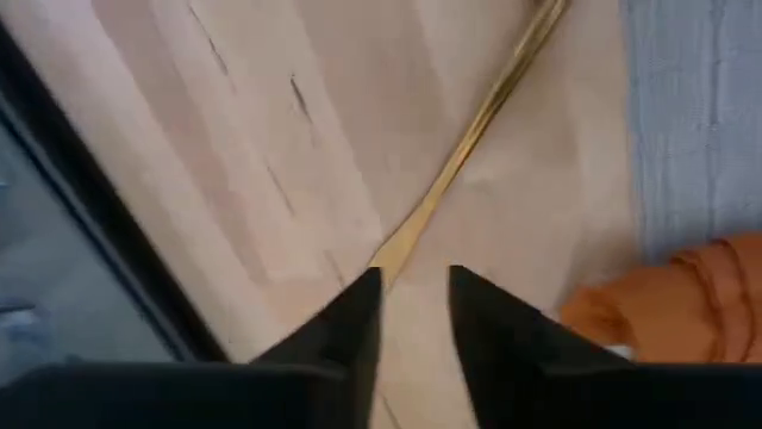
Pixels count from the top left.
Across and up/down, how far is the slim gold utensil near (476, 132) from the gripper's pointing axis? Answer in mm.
Right by 26 mm and up by 35 mm
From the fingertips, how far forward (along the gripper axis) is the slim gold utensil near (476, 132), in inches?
2.2 in
